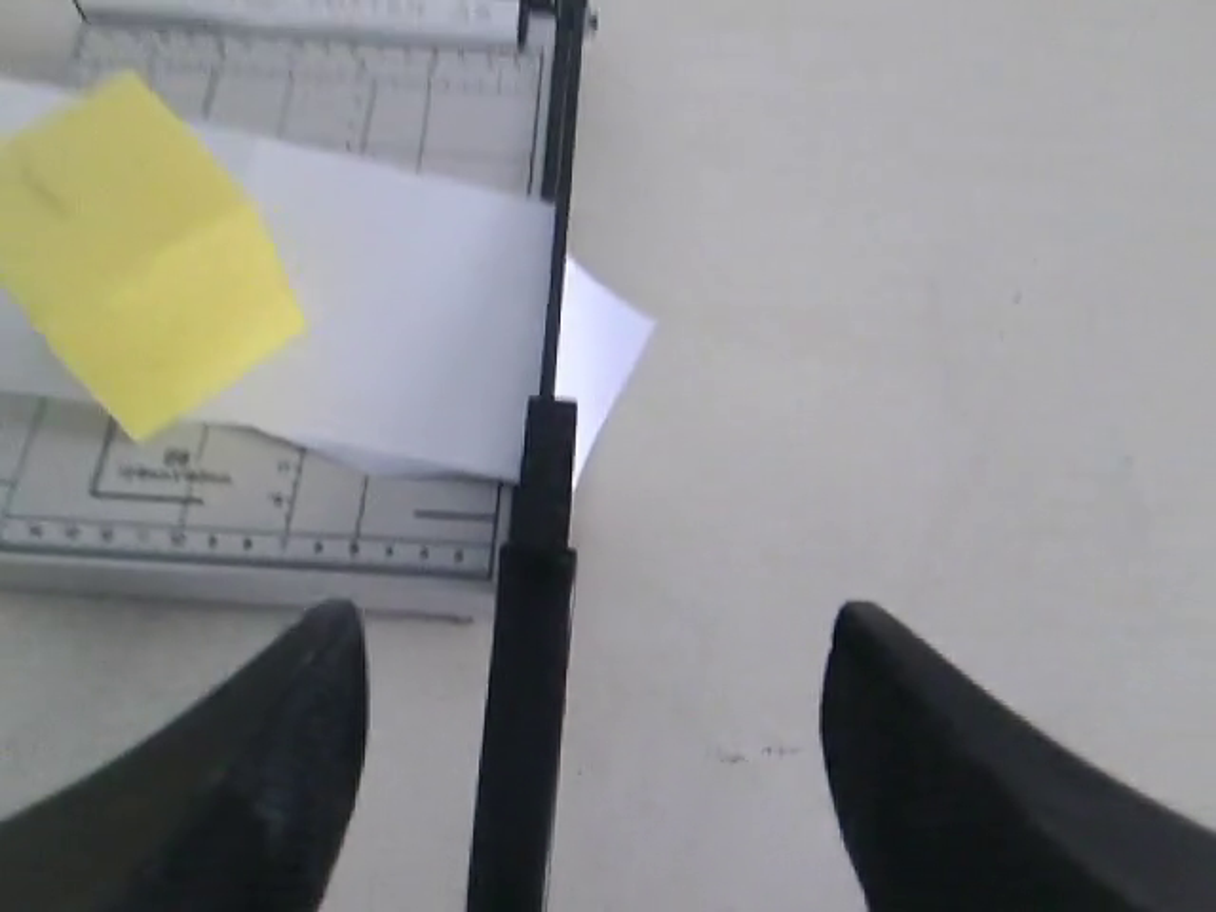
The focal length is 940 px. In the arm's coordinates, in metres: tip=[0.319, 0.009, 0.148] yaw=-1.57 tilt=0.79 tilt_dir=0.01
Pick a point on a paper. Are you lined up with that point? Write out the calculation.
Paper: pixel (137, 255)
Where the gripper would land, going straight down: (588, 784)
Offset right in the picture ~ -0.119 m
Offset up in the picture ~ 0.119 m
Picture right, in the arm's axes = (cos(yaw), sin(yaw)) = (cos(-1.57), sin(-1.57)) = (0.001, -1.000)
Picture up, in the arm's axes = (-sin(yaw), cos(yaw)) = (1.000, 0.001)
Move = offset right * picture right + offset up * picture up = -0.119 * (0.001, -1.000) + 0.119 * (1.000, 0.001) = (0.119, 0.119) m
New position = tip + move = (0.319, 0.009) + (0.119, 0.119) = (0.438, 0.128) m
Length of the move = sqrt(0.119**2 + 0.119**2) = 0.168 m
Lined up (within 0.02 m)? 0.168 >= 0.02, so no
